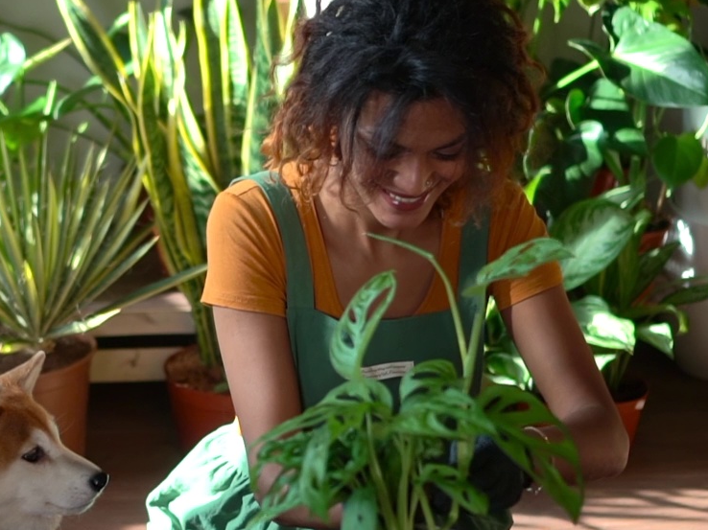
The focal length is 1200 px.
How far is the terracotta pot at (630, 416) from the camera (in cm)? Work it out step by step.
Endpoints: (646, 385), (629, 442)
Actual size ≈ 13.3 cm
Size in the image = √((646 - 629)² + (442 - 385)²) = 59 px
Distance from the camera = focal length · actual size / size in the image = 1200 · 13.3 / 59 = 270.5 cm
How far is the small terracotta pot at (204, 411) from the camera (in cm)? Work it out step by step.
Endpoints: (172, 412), (234, 412)
Actual size ≈ 13.8 cm
Size in the image = 234 - 172 = 62 px
Distance from the camera = focal length · actual size / size in the image = 1200 · 13.8 / 62 = 267.1 cm
